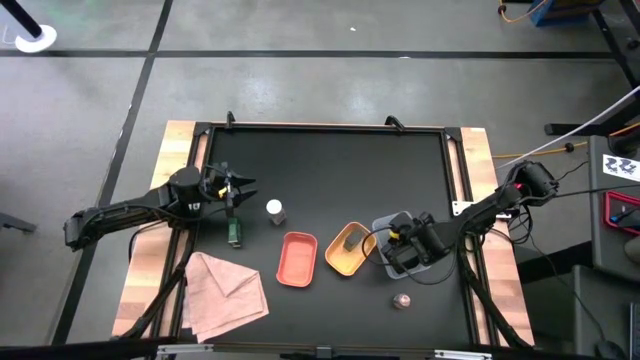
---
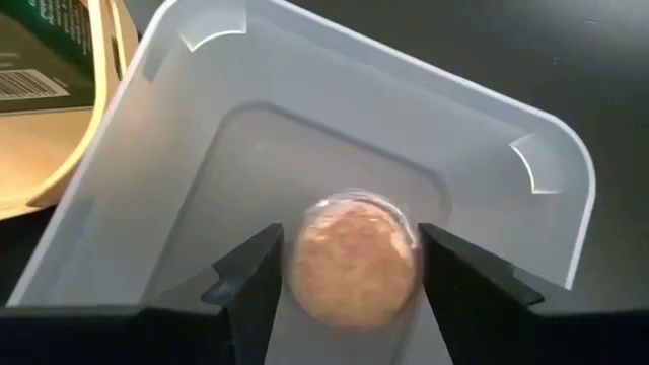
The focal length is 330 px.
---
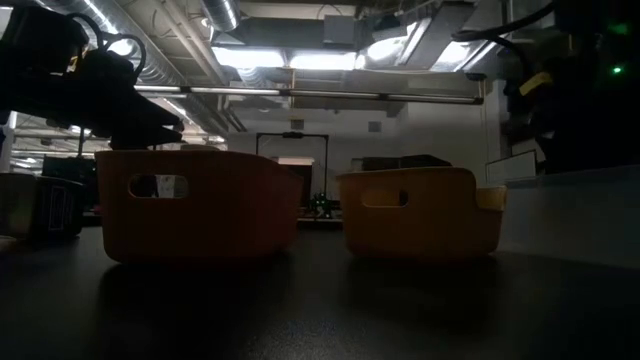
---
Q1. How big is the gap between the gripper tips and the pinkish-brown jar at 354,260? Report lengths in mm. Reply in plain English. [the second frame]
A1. 27mm in a straight line.

